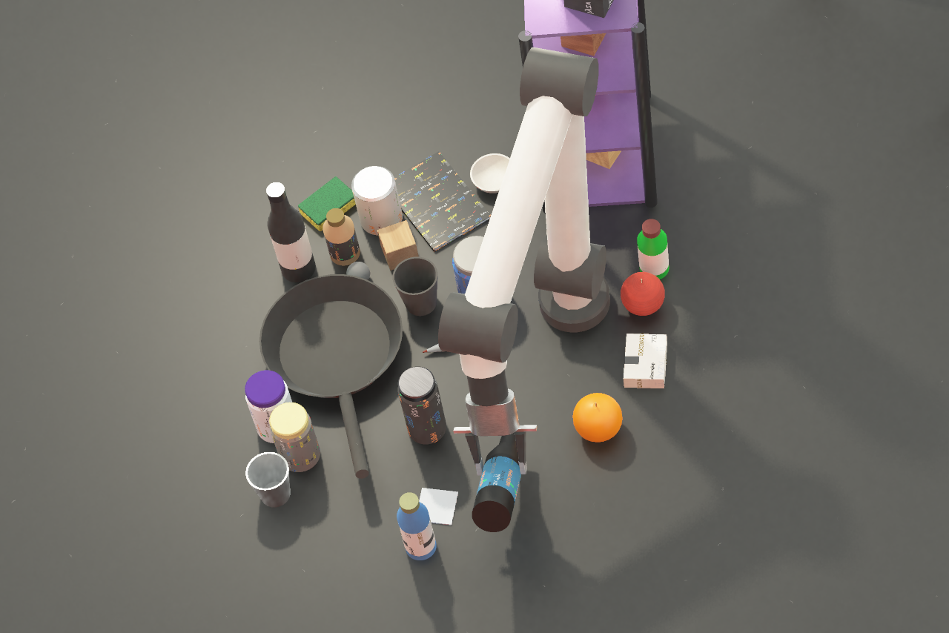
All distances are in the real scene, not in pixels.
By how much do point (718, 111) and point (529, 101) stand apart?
71.0 cm

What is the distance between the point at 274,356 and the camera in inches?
163.46

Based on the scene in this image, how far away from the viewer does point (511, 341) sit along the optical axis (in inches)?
147.84

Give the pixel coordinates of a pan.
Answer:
(333,343)

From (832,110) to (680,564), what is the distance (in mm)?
915

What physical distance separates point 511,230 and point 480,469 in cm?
40.5

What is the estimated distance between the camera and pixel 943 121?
14.067 feet

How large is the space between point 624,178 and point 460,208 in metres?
0.286

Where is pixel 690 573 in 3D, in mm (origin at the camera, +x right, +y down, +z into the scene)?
(336, 400, 3876)

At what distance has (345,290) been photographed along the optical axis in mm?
4202

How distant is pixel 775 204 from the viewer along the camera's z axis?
13.882 feet

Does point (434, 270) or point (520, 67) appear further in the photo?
point (520, 67)

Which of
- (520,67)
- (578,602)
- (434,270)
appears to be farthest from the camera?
(520,67)

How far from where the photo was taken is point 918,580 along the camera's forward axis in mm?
3829

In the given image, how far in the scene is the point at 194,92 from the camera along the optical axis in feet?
14.740

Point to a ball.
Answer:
(359, 270)

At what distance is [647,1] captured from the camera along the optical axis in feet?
14.752

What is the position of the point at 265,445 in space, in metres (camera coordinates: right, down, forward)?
(-0.342, 0.211, 4.080)

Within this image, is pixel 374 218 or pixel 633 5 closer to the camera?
pixel 633 5
